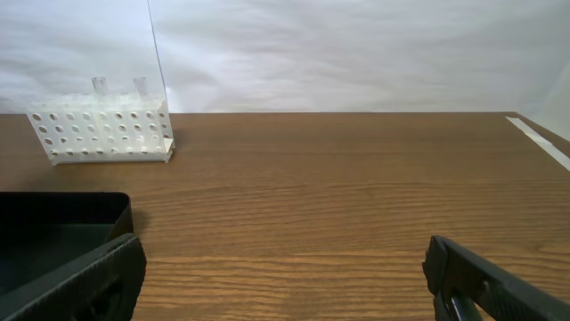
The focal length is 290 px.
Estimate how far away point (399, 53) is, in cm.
58.2
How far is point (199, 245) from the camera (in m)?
0.32
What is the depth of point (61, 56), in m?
0.55
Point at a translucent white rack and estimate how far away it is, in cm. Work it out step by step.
Pixel: (100, 127)
Endpoints: (31, 122), (168, 119)
Apparent size = sqrt((168 - 31)**2 + (122 - 119)**2) = 137 px
Physical size ~ 18.9 cm
Distance = focal length * physical size / apparent size = 290 * 18.9 / 137 = 40.0 cm
